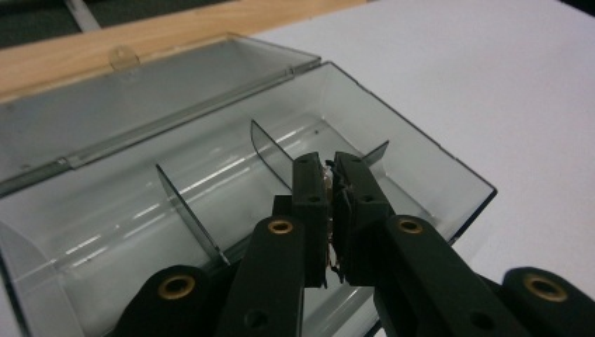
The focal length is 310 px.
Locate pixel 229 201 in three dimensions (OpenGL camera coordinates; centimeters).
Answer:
(-3.9, -1.9, -17.3)

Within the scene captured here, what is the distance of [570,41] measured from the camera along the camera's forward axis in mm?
382

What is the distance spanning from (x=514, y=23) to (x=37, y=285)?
0.525 meters

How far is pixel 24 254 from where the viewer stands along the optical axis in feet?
0.444

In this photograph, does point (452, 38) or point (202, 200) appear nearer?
point (202, 200)

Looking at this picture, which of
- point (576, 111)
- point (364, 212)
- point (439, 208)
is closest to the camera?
point (364, 212)

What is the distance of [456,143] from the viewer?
234mm

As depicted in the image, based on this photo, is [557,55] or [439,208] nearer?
[439,208]

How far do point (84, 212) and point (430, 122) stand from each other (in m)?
0.241

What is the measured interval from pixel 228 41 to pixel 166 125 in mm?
145

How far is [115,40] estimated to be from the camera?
276 millimetres

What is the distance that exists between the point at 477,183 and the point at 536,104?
19.7 centimetres

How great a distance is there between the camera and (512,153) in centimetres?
23.7

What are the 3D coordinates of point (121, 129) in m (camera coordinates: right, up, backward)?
(-0.113, 0.025, -0.194)

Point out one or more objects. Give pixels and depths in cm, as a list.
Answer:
- box (428,169): 17.5 cm

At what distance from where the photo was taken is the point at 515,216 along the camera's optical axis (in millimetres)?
200

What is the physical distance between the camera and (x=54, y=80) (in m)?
0.229

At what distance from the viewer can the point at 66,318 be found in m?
0.127
